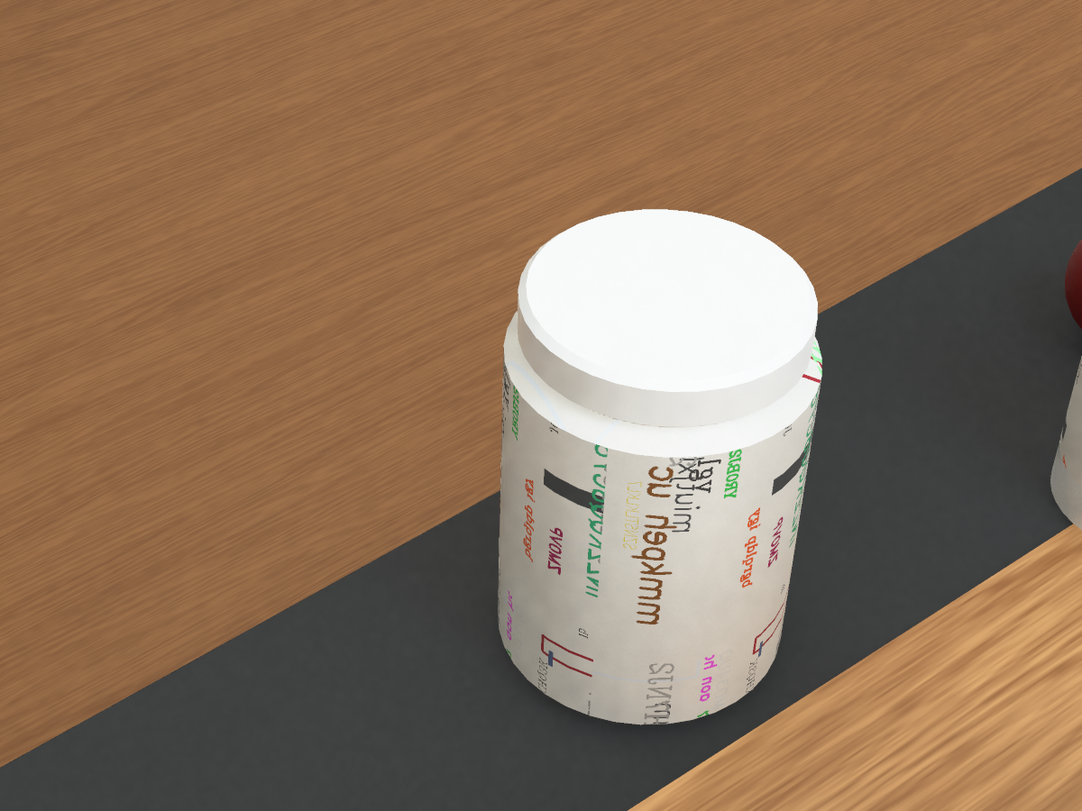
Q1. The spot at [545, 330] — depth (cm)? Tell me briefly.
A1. Roughly 48.4 cm from the viewpoint.

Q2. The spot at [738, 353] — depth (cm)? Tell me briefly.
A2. Roughly 48.0 cm from the viewpoint.

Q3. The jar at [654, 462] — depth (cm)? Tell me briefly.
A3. Roughly 48.1 cm from the viewpoint.

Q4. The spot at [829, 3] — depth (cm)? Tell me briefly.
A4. Roughly 213.5 cm from the viewpoint.

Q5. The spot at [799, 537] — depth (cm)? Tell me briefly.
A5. Roughly 61.1 cm from the viewpoint.

